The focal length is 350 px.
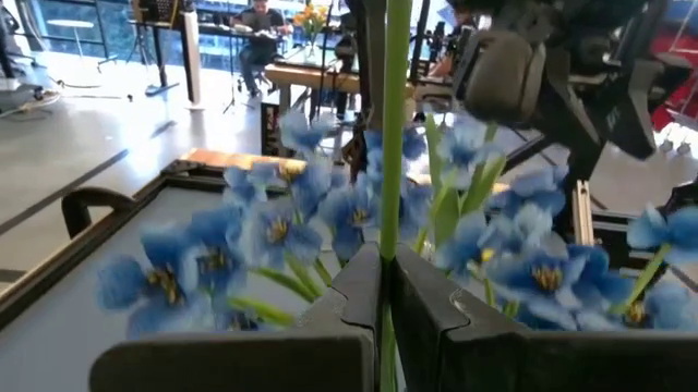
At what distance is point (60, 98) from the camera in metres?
3.23

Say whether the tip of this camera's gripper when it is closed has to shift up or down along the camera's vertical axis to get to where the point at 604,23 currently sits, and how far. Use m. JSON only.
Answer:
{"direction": "up", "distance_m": 0.153}

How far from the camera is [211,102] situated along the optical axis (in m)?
3.47

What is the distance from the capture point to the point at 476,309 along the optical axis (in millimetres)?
65

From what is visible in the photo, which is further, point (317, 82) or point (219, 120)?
point (219, 120)

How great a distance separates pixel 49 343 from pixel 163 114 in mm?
3309

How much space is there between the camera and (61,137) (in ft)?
8.43

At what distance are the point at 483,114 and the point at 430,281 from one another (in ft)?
0.44

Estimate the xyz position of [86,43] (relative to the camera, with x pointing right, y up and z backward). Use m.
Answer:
(-2.682, 1.583, -3.524)

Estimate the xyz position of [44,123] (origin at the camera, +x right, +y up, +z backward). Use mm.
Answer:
(-2416, 597, -2737)

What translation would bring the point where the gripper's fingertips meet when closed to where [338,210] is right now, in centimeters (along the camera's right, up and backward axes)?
(-1.6, 1.4, -4.7)

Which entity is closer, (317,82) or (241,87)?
(317,82)

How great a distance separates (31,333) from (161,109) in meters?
3.43

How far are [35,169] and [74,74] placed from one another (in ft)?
5.95

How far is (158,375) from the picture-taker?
37mm

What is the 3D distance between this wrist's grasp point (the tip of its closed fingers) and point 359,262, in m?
0.02

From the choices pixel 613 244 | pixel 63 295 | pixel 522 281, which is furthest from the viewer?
pixel 613 244

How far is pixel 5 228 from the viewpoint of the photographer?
166.6cm

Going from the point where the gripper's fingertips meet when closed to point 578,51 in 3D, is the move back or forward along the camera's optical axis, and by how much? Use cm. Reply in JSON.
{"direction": "forward", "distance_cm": 15.5}

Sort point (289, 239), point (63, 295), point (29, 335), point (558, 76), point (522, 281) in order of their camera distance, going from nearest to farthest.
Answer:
point (522, 281) < point (289, 239) < point (558, 76) < point (29, 335) < point (63, 295)

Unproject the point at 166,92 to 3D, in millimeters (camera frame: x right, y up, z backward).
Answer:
(-1914, 1109, -3606)

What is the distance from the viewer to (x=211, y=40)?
3.46m

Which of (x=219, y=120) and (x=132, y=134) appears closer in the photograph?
(x=132, y=134)

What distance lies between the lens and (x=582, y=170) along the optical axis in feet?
1.93

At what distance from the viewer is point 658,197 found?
271.5 cm

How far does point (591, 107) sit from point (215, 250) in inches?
12.08

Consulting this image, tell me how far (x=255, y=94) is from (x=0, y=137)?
1.94m
